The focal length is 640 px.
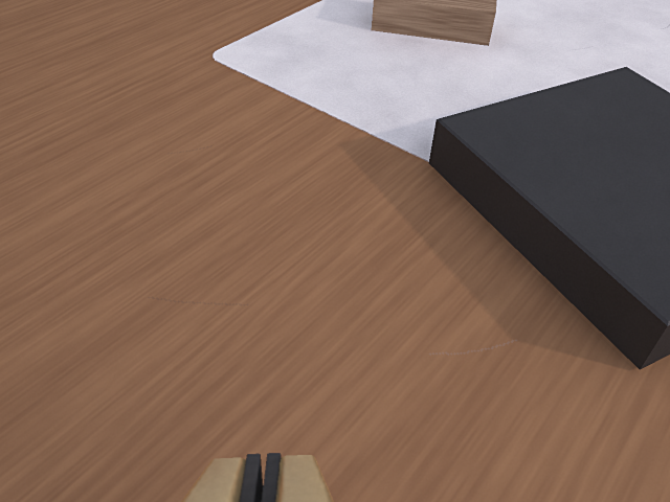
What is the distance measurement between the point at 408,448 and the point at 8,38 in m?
0.29

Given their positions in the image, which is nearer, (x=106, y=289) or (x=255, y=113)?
(x=106, y=289)

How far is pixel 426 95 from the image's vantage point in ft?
0.97

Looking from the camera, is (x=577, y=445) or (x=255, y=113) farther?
(x=255, y=113)

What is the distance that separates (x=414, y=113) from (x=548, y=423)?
157 millimetres

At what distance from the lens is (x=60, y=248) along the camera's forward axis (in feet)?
0.71

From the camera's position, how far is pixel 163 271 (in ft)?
0.69

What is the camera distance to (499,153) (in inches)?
8.97

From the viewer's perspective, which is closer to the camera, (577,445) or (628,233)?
(577,445)

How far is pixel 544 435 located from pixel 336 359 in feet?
0.20

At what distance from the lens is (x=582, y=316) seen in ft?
0.67

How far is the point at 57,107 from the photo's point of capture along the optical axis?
28.0 cm

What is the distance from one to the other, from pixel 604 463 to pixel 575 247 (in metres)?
0.06

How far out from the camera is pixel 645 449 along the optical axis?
6.75 inches

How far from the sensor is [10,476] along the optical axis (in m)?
0.16

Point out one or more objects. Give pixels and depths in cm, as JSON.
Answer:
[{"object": "block", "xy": [437, 19], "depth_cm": 33.2}, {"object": "box", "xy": [578, 196], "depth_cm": 21.2}]

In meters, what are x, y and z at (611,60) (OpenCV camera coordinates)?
(0.143, -0.099, 0.329)

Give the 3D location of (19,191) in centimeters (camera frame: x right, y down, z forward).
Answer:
(-11.8, -2.2, 23.8)
